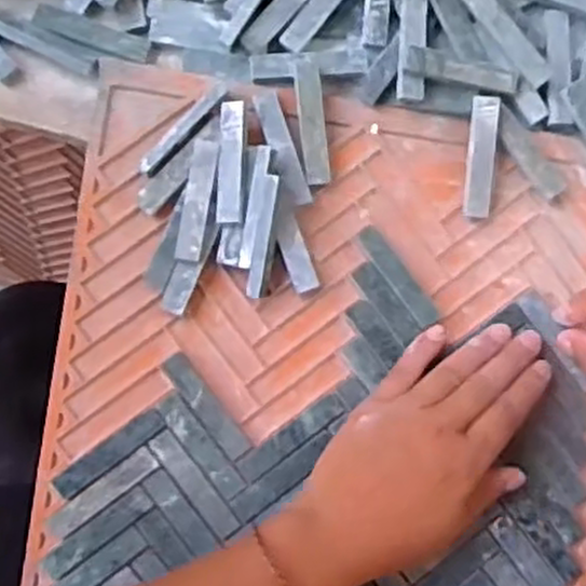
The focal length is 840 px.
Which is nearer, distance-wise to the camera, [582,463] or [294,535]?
[294,535]

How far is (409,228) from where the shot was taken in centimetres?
45.8

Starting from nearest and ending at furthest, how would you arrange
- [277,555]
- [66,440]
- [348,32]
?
[277,555] < [66,440] < [348,32]

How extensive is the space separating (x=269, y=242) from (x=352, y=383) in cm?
8.6

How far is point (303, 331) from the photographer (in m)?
0.448

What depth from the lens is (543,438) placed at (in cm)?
43.6

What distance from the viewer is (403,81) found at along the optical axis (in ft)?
1.489

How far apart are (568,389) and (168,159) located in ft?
0.793

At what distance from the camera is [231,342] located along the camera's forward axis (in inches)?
17.45

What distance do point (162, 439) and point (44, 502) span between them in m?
0.066

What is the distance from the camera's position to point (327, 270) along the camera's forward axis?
17.77 inches

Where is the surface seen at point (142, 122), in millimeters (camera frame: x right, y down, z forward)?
(-79, -89, 452)

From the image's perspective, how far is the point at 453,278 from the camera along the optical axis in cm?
45.7

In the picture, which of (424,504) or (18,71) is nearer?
(424,504)

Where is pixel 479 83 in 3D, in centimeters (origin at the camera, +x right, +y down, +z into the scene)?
(9.9, -11.0, 45.2)

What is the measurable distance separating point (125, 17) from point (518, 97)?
0.703 ft

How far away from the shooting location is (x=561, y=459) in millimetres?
435

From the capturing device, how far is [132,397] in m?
0.435

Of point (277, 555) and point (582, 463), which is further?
point (582, 463)

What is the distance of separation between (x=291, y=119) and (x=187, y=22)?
76mm

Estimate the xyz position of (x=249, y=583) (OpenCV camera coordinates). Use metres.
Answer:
(-0.019, 0.126, 0.356)

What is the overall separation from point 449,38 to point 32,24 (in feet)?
0.721

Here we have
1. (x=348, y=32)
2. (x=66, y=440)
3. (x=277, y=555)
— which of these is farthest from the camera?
(x=348, y=32)
